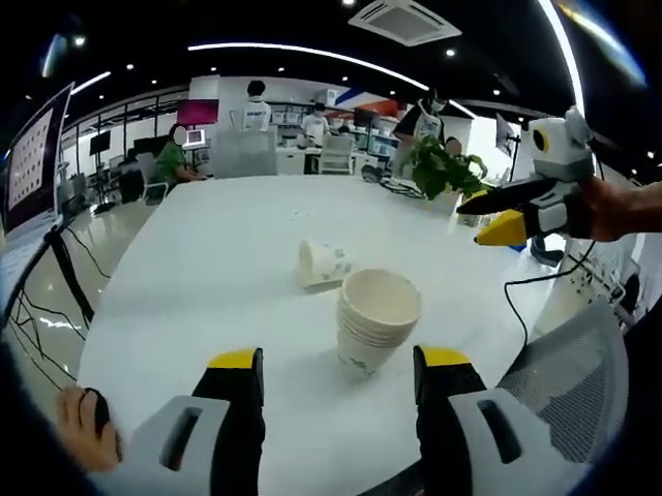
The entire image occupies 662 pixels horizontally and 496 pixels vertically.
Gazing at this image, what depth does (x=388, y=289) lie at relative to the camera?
0.209m

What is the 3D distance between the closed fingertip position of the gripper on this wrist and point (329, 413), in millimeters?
127

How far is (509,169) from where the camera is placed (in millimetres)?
1636

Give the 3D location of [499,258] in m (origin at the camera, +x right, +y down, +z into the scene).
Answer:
(0.494, 0.031, 0.534)

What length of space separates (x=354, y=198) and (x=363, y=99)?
5703mm

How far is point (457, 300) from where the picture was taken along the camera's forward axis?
0.355 m

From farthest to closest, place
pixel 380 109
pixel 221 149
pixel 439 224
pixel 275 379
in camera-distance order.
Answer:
pixel 380 109, pixel 221 149, pixel 439 224, pixel 275 379

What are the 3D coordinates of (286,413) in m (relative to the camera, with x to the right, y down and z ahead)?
(-0.050, 0.164, 0.169)

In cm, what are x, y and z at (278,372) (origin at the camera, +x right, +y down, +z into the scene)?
(-6.5, 13.9, 21.2)

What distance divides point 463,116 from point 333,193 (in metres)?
6.404

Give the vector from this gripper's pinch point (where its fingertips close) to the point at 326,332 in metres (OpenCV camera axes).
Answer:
(-0.011, 0.059, 0.149)

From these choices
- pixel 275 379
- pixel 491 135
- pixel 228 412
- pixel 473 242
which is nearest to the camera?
pixel 228 412

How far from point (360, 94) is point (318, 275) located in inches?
246.10

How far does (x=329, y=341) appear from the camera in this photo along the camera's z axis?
10.29 inches

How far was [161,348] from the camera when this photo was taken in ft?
0.630

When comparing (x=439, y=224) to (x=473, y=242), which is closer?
(x=473, y=242)

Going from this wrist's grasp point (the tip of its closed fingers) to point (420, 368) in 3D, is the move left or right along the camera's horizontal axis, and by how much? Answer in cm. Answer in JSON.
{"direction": "right", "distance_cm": 3.8}

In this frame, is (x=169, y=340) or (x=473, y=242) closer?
(x=169, y=340)

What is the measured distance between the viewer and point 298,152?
2.729m

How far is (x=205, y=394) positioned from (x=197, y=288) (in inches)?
11.97

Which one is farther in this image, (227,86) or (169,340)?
(227,86)

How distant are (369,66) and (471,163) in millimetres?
4011

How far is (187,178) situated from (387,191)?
1947 millimetres

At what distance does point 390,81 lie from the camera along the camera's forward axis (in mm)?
4410

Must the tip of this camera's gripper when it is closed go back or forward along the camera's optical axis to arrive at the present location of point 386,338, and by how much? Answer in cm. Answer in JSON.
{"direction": "forward", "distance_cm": 3.7}

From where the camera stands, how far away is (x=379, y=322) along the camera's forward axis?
15.4 cm

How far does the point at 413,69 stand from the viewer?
3331 millimetres
